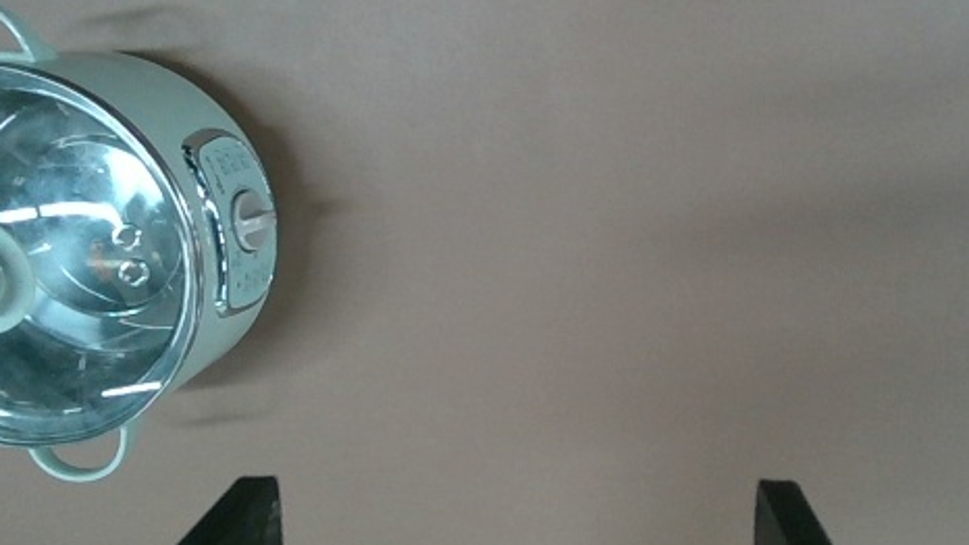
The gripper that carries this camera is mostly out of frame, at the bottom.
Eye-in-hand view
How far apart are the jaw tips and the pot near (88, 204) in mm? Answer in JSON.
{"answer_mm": 439}
